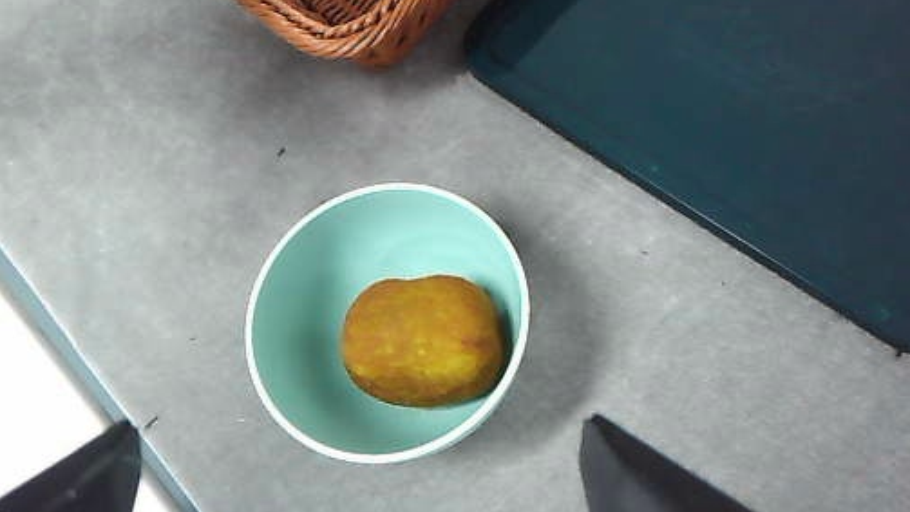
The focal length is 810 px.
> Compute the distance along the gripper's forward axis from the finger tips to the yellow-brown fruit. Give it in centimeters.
19.5 centimeters
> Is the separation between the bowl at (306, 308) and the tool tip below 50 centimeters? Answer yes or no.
Yes
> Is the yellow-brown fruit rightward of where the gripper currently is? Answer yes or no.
Yes
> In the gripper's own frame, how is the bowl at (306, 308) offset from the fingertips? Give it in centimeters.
2.5 centimeters to the left, then 8.9 centimeters down, then 23.6 centimeters forward
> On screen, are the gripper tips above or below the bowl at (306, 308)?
Below
